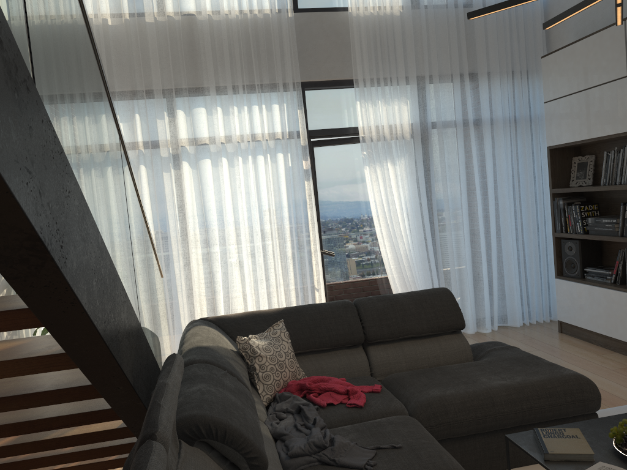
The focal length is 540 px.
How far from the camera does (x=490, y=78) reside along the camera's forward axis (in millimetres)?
5116

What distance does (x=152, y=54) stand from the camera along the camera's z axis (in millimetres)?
4499

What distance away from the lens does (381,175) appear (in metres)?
4.86

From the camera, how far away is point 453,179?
5040 millimetres

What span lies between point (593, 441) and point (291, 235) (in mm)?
3042

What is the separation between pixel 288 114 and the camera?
4.76 meters

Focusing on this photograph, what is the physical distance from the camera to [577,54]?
433cm

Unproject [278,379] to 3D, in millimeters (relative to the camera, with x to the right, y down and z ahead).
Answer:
(-182, 762, 2858)

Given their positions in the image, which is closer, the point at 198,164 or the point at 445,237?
the point at 198,164

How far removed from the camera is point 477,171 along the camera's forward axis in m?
5.07

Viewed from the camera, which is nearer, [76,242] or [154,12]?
[76,242]

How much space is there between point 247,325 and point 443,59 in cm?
321

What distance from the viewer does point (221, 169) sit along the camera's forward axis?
4.68m

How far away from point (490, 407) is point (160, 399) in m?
1.87

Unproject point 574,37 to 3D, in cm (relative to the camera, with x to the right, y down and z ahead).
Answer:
(233, -176, 485)

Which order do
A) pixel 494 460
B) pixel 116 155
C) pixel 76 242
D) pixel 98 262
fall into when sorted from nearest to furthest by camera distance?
pixel 76 242 < pixel 98 262 < pixel 116 155 < pixel 494 460

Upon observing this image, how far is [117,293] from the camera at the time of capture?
1541mm

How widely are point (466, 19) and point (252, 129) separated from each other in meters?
2.33

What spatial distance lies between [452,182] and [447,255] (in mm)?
686

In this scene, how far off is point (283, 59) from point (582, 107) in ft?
8.28

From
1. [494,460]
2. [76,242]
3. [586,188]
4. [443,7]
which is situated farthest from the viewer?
[443,7]

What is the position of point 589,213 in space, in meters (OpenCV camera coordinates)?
(2.31, -0.18, 4.55)

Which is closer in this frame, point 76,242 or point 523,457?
point 76,242
